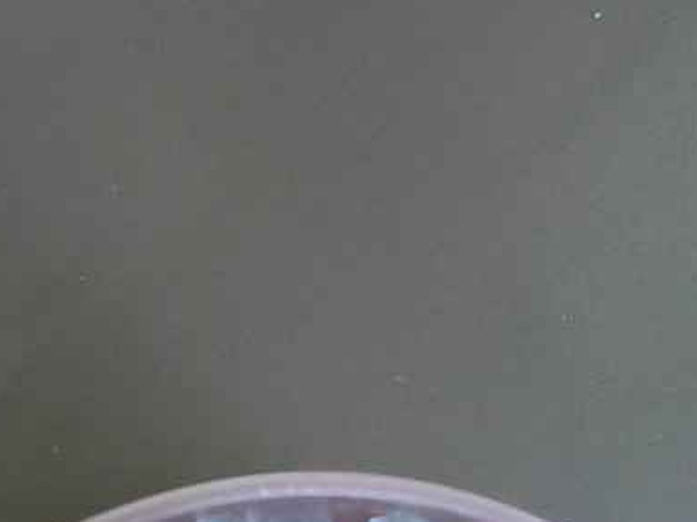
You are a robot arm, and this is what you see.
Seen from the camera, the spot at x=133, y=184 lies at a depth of 239 mm.
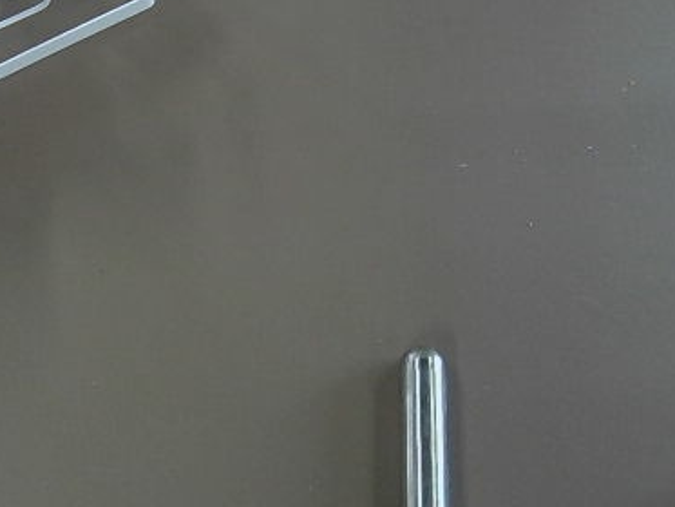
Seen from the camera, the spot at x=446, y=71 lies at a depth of 499 mm.
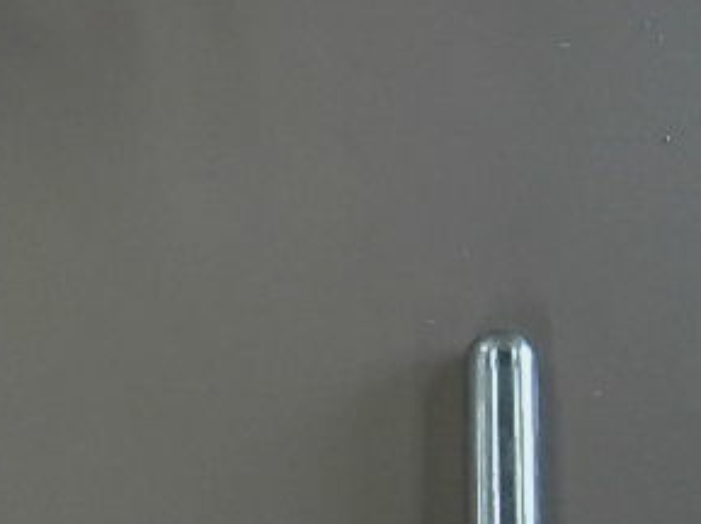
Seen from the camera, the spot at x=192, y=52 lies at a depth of 400 mm.
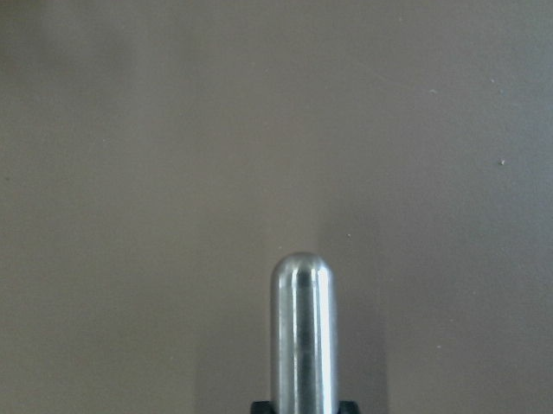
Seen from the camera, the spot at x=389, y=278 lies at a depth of 188 mm.
